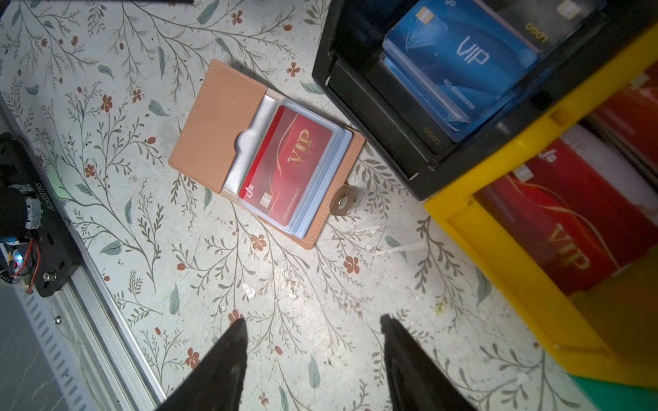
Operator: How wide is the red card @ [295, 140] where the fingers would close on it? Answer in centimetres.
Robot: Something like 5.3 cm.
